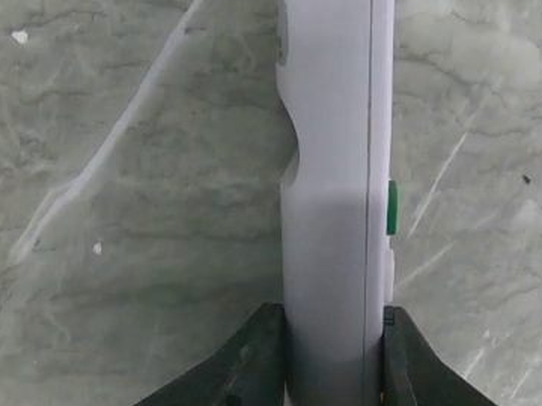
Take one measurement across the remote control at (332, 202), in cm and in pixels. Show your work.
Actual size ≈ 2.0 cm
Opposite edges: (280, 202), (386, 203)
Apparent size = √((386 - 280)² + (203 - 202)²) = 106 px
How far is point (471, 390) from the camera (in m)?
0.094
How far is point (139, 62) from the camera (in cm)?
13.0
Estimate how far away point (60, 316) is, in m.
0.140
